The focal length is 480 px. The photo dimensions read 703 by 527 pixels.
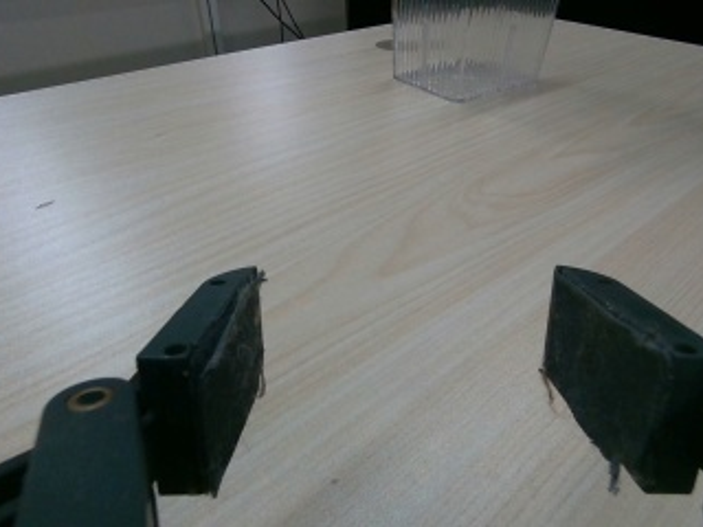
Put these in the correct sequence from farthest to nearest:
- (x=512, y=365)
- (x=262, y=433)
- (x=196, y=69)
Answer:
(x=196, y=69)
(x=512, y=365)
(x=262, y=433)

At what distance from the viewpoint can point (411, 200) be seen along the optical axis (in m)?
0.250

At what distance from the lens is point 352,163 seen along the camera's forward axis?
0.284 metres

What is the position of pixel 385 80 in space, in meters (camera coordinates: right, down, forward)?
(0.030, -0.159, 0.412)

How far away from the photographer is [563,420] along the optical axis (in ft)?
0.477

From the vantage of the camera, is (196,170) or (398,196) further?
(196,170)

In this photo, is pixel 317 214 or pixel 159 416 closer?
pixel 159 416

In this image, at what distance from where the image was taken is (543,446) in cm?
13.8

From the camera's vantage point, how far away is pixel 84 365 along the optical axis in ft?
0.531

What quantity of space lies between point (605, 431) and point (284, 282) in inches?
5.55

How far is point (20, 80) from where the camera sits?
125.0 cm

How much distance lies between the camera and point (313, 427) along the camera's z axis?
0.472 feet

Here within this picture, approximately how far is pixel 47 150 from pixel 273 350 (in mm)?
223

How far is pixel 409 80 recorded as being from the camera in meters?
0.390

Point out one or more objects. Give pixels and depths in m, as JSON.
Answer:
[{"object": "cup", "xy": [473, 42], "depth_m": 0.337}]

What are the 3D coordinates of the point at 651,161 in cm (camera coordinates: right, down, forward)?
(18.8, -6.4, 29.2)

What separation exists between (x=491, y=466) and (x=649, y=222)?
17.0 cm

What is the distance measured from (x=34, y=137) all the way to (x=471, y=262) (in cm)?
28.5
